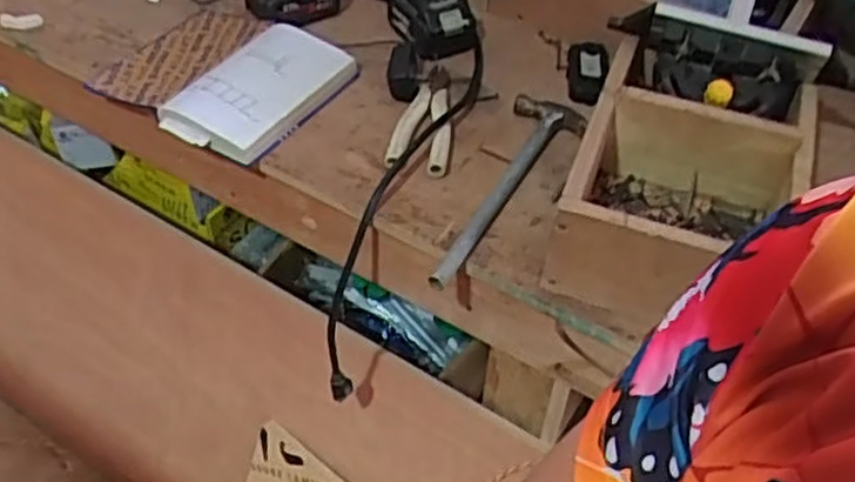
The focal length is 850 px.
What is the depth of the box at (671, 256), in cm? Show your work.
Edge pixels: (564, 186), (810, 185)
True span ≈ 24.2 cm
Span in the image = √((810 - 564)² + (186 - 185)²) = 246 px
Distance from the camera = focal length · true span / span in the image = 850 · 24.2 / 246 = 83.6 cm
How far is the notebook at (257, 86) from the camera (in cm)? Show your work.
Edge pixels: (190, 143), (327, 41)
True span ≈ 21.0 cm
Span in the image = √((327 - 190)² + (143 - 41)²) = 171 px
Distance from the camera = focal length · true span / span in the image = 850 · 21.0 / 171 = 104.4 cm
